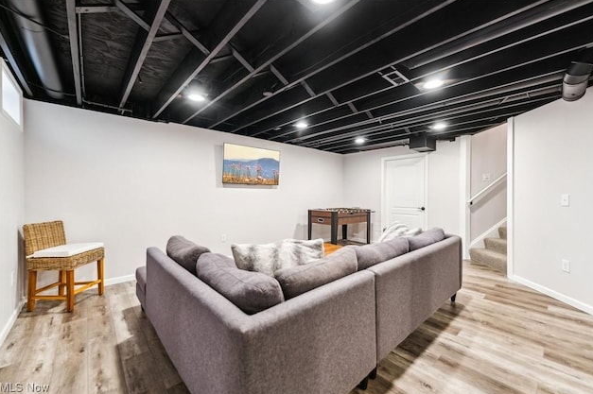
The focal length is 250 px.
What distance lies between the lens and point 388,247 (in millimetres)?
1964

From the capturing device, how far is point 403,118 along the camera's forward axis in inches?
141

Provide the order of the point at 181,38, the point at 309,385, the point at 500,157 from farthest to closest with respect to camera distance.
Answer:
the point at 500,157, the point at 181,38, the point at 309,385

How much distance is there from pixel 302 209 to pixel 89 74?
3991 mm

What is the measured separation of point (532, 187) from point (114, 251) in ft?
17.6

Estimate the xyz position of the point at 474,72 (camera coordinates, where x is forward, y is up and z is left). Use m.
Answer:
(2.18, 1.09, -1.56)

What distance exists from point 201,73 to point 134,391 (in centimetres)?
265

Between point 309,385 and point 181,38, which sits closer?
point 309,385

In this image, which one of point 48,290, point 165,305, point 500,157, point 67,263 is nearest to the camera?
point 165,305

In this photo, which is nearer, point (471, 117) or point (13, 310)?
point (13, 310)

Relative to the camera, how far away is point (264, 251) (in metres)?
1.61

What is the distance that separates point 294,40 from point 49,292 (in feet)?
12.1

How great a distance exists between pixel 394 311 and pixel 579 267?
246 centimetres

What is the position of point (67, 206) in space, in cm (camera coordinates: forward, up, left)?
(299, -11, 269)

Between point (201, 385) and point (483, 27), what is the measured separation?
2581mm

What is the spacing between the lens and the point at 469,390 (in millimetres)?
1494

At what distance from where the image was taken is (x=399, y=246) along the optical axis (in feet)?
6.76

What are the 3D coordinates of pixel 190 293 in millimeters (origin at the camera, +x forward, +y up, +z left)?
(1271, -486, 532)

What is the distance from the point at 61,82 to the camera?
2559 millimetres

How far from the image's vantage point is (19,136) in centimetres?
254

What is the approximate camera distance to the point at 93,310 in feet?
8.22

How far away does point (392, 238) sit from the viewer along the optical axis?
2.33 m
